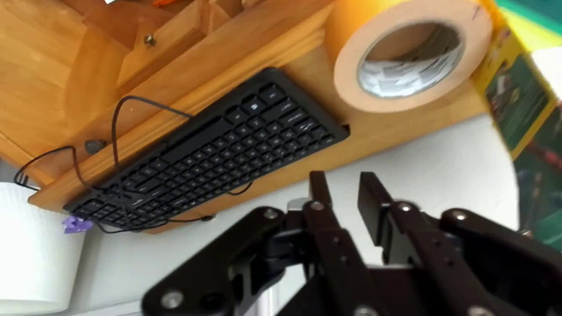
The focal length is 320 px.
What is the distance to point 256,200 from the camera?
57.3cm

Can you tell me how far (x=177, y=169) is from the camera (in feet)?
1.374

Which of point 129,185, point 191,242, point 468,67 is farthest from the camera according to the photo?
point 191,242

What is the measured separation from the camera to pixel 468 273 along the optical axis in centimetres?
8.4

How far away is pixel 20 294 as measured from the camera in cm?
62.2

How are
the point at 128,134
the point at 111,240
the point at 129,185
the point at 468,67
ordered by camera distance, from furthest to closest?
the point at 111,240, the point at 129,185, the point at 128,134, the point at 468,67

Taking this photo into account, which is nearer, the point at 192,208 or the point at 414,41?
the point at 414,41

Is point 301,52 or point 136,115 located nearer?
point 301,52

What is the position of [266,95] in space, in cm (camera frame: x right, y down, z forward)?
(-1.7, -6.2, 31.1)

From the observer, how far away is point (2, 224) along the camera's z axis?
63.2 cm

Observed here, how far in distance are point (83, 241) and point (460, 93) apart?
33.71 inches

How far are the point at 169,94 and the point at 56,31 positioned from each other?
42.6cm

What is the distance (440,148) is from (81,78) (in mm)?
662

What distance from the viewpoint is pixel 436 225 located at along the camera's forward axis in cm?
12.4

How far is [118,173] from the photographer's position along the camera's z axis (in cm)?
42.5

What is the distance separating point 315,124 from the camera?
1.147 feet

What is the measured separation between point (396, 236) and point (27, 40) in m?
0.721

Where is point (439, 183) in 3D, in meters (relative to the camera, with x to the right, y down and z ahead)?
(0.206, 0.032, 0.426)

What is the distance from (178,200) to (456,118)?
0.403 metres

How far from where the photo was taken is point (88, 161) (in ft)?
1.468

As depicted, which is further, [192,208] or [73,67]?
[73,67]

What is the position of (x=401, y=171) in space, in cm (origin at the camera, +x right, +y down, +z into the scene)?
(16.7, 1.7, 45.9)

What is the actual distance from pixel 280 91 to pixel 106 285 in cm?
69.1
